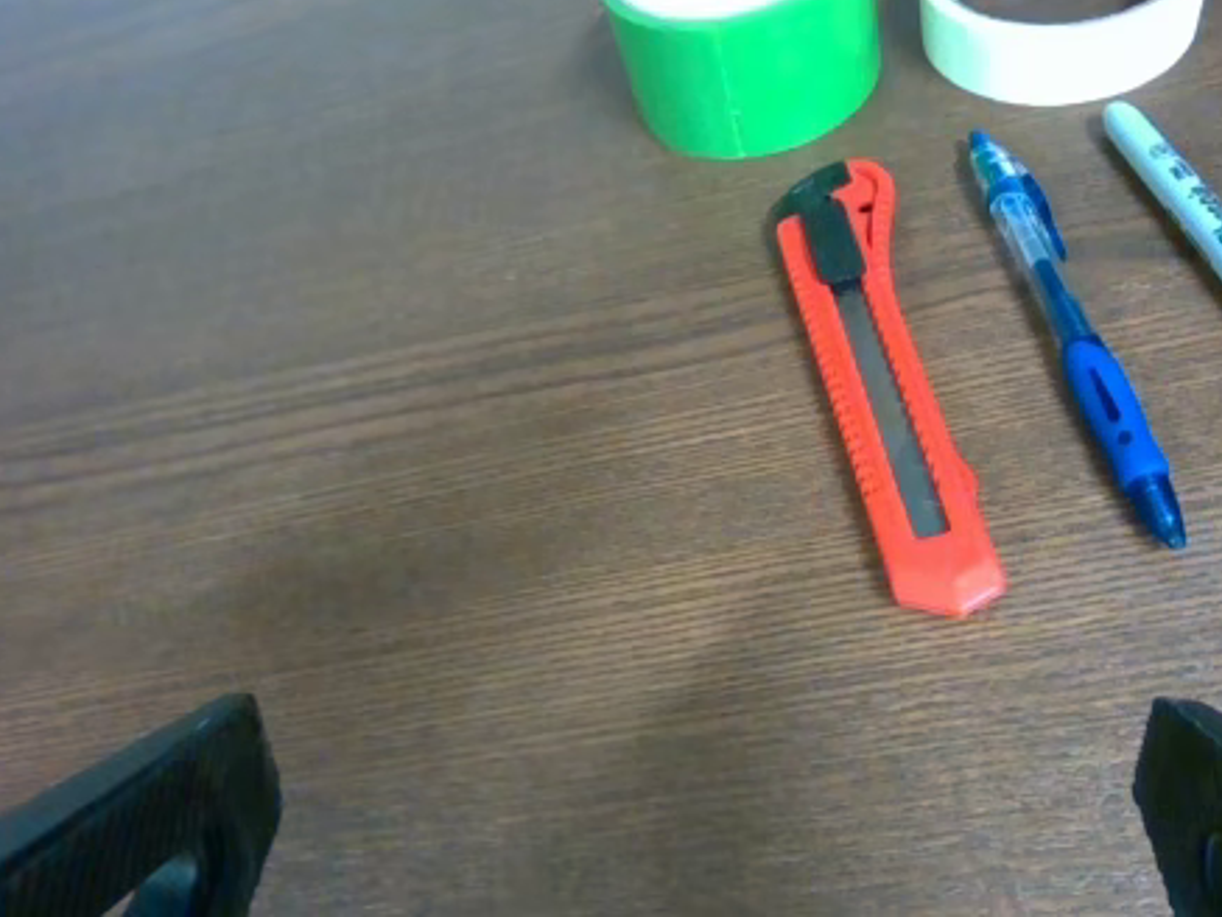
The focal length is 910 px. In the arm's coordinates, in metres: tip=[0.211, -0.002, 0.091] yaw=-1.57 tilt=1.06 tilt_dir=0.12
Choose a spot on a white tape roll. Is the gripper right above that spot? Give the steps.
White tape roll: pixel (1072, 62)
Spot straight below the gripper: (825, 891)
Gap right in the image ≈ 0.092 m
Gap up in the image ≈ 0.224 m
Image right, in the arm's axes = (cos(yaw), sin(yaw)) = (cos(-1.57), sin(-1.57)) = (0.001, -1.000)
Image up, in the arm's axes = (-sin(yaw), cos(yaw)) = (1.000, 0.001)
Move = gap right · image right + gap up · image up = 0.092 · (0.001, -1.000) + 0.224 · (1.000, 0.001) = (0.224, -0.092) m
Target = tip + move = (0.211, -0.002) + (0.224, -0.092) = (0.435, -0.094) m
Length of the move = √(0.224² + (-0.092)²) = 0.242 m
Lined up (within 0.02 m)? 0.242 ≥ 0.02, so no
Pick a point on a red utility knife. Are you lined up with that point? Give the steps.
Red utility knife: pixel (837, 208)
Spot straight below the gripper: (825, 891)
Gap right in the image ≈ 0.016 m
Gap up in the image ≈ 0.178 m
Image right, in the arm's axes = (cos(yaw), sin(yaw)) = (cos(-1.57), sin(-1.57)) = (0.001, -1.000)
Image up, in the arm's axes = (-sin(yaw), cos(yaw)) = (1.000, 0.001)
Move = gap right · image right + gap up · image up = 0.016 · (0.001, -1.000) + 0.178 · (1.000, 0.001) = (0.178, -0.016) m
Target = tip + move = (0.211, -0.002) + (0.178, -0.016) = (0.389, -0.018) m
Length of the move = √(0.178² + (-0.016)²) = 0.179 m
Lined up (within 0.02 m)? 0.179 ≥ 0.02, so no
